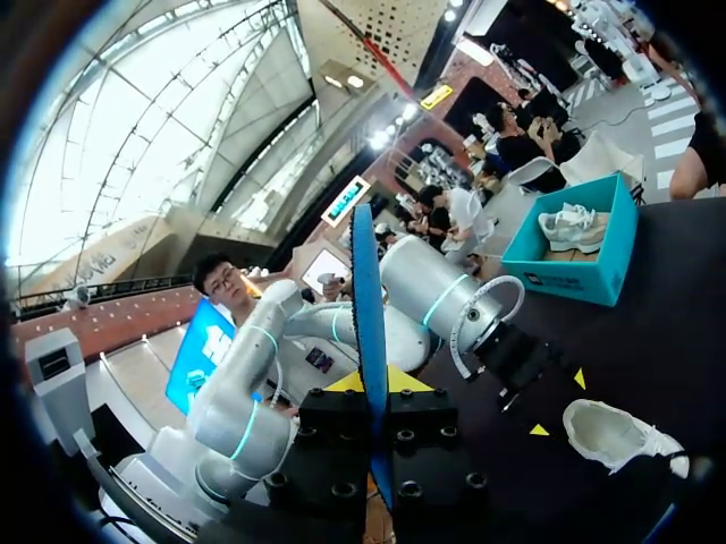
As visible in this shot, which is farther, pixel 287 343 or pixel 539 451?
pixel 287 343

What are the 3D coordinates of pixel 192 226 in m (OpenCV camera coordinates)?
(-4.243, -1.196, 4.092)

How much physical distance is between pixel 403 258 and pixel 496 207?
3926 mm

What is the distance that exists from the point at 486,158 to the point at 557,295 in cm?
491.4

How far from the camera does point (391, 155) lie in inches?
241.83

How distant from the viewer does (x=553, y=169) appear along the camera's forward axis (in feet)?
4.194

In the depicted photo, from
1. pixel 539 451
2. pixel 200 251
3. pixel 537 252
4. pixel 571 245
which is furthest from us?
pixel 200 251

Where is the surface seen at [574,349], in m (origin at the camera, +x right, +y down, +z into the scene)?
(0.430, 0.156, 0.379)

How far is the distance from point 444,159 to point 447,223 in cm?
226.3

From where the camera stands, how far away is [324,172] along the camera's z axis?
22.578ft

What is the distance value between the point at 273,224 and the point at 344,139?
3.373m

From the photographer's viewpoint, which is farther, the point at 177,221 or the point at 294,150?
the point at 294,150

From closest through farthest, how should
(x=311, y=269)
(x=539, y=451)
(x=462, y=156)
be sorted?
(x=539, y=451) → (x=462, y=156) → (x=311, y=269)

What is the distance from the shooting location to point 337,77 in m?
4.616

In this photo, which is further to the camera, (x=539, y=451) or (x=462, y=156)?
(x=462, y=156)

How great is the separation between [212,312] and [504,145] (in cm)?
226.7

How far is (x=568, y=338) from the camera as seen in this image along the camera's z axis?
16.26 inches

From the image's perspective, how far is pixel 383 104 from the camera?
5246 millimetres

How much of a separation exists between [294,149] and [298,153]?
24.8 cm

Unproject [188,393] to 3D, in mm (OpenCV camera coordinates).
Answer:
(-1337, 807, 1125)

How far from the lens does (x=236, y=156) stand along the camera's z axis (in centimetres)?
442.1

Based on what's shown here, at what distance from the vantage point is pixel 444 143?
530.9 centimetres

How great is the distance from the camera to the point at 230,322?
3.750 ft
